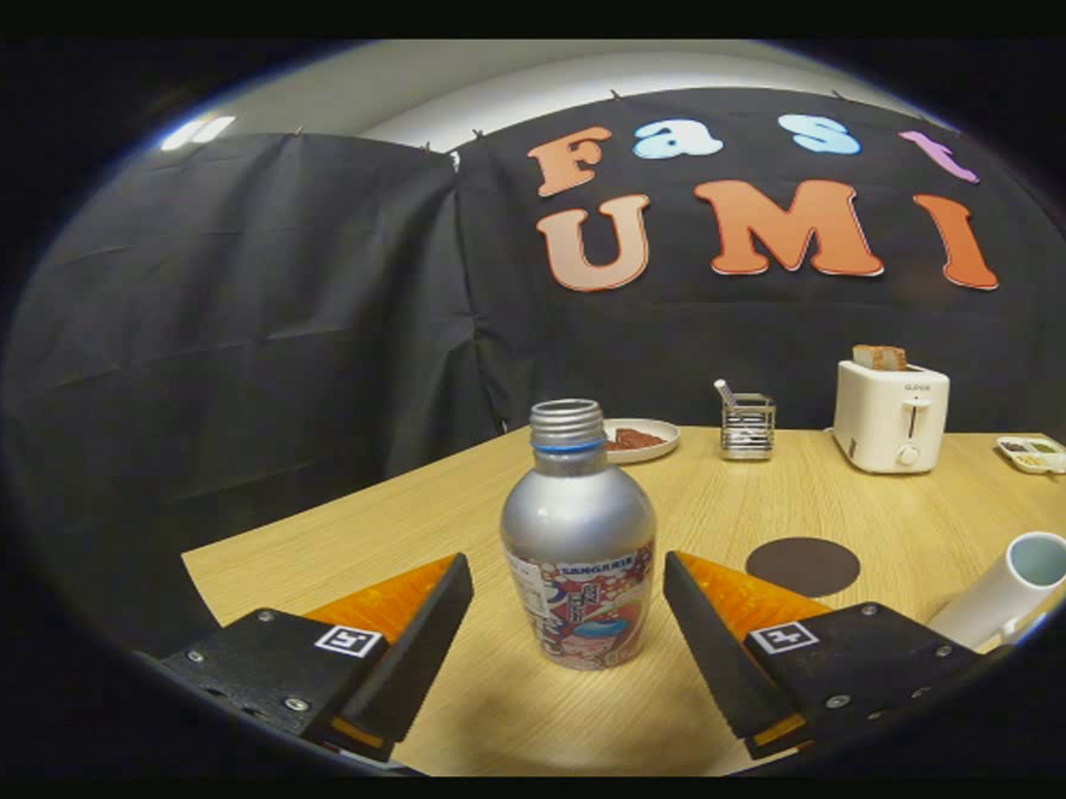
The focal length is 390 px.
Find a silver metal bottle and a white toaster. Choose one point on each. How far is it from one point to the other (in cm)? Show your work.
Silver metal bottle: at (578, 541), depth ~ 15.5 cm
White toaster: at (890, 413), depth ~ 38.4 cm
Offset in the image plane ~ 44.0 cm
Depth offset = 38.4 - 15.5 = 22.9 cm
Distance = sqrt(offset in the image plane**2 + depth offset**2) = sqrt(44.0**2 + 22.9**2) = 49.6 cm
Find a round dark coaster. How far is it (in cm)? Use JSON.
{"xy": [802, 567], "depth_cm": 27.2}
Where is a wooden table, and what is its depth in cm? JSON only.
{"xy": [498, 709], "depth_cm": 16.1}
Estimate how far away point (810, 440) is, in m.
0.611
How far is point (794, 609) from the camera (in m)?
0.090
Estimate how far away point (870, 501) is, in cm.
34.7
